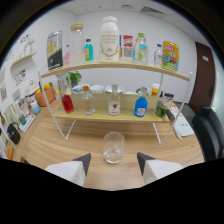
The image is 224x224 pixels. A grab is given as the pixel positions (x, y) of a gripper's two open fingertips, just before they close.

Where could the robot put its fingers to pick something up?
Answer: [[100, 145], [127, 146]]

